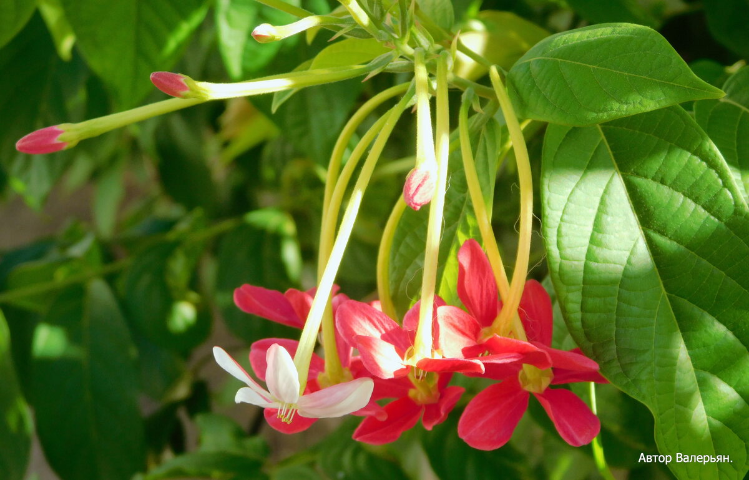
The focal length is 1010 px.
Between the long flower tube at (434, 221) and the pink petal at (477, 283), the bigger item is the long flower tube.
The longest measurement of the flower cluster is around 8.6 centimeters.
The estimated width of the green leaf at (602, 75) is 2.2 centimeters.
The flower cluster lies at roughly 22.6 centimeters from the camera.
